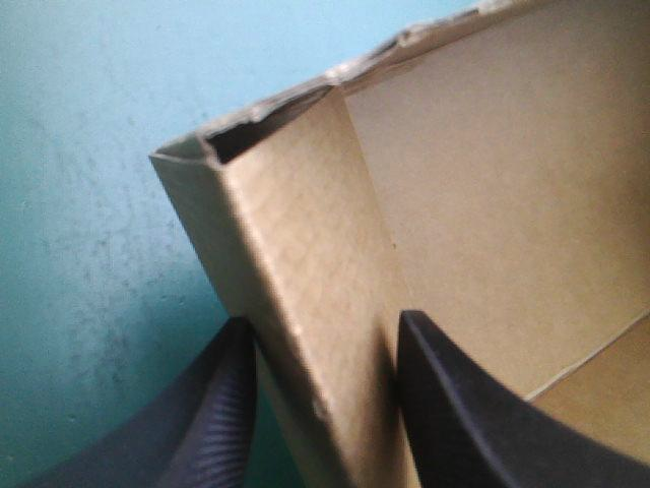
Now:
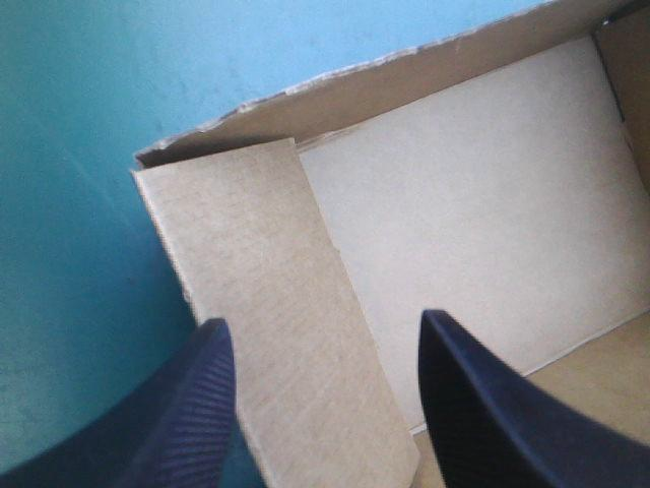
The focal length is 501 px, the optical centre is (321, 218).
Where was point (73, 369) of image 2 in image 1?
[35, 323]
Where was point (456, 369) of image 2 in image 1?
on the gripper
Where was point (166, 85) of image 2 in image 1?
[133, 87]
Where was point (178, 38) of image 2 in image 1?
[144, 53]
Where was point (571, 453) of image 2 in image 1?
on the gripper
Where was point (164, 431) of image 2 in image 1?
on the gripper
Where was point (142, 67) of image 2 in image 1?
[113, 71]
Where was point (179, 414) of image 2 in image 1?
on the gripper
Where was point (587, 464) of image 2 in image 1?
on the gripper
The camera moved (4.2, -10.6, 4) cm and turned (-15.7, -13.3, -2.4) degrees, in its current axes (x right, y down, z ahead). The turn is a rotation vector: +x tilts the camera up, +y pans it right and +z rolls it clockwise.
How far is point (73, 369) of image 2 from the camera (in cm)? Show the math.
Match in image 1: (35, 323)
Lens distortion: small
Without the rotation = (35, 323) rotated by (15.7, 13.3, 2.4) degrees = (176, 172)
Disparity in y = 172 − 369 = -197 px
Pixels from centre = 172 − 218 = -46 px
Depth = (focal length × move down − pixels from centre × move ahead) ÷ disparity = (501 × (-10.6) − (-46) × 4) ÷ (-197) = (-5310.6 − (-184)) ÷ (-197) = -5126.6 ÷ (-197) = 26.0 cm
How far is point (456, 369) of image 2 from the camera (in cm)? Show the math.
Match in image 1: it moves with the camera, so can't triangulate
Depth by eye ≈ 9.1 cm
